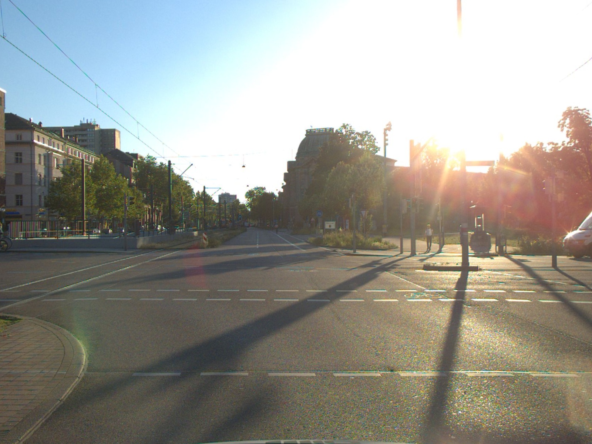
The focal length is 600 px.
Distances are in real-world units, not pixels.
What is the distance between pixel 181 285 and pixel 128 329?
674 cm

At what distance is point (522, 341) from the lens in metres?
8.12

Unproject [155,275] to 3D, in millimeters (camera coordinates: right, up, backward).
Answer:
(-4347, -1570, -18342)

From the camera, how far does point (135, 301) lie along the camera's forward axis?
1208cm

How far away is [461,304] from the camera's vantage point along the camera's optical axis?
1178 cm

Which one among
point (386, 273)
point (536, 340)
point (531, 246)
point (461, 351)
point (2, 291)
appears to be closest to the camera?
point (461, 351)

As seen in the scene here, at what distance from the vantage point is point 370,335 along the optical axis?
846 centimetres

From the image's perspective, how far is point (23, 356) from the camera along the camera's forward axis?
685 centimetres

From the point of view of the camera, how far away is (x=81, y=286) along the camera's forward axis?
1542 cm

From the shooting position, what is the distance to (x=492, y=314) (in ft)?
34.0

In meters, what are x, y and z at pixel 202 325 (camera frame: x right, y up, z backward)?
(-1.45, -1.52, -9.23)

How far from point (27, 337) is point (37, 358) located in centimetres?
151

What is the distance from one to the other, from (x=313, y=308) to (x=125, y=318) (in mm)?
3465

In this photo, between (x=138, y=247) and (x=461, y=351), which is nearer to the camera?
(x=461, y=351)

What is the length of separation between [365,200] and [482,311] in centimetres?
4032

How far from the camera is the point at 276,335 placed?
844 centimetres

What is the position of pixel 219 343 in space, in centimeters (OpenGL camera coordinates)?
(-99, -151, -775)

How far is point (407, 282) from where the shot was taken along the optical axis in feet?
53.4

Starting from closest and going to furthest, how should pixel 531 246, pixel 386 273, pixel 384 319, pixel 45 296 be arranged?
pixel 384 319, pixel 45 296, pixel 386 273, pixel 531 246

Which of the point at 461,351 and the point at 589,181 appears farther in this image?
the point at 589,181

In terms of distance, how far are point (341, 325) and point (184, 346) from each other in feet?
9.10

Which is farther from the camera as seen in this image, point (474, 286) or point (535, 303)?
point (474, 286)

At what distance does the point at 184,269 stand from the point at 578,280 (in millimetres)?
12321
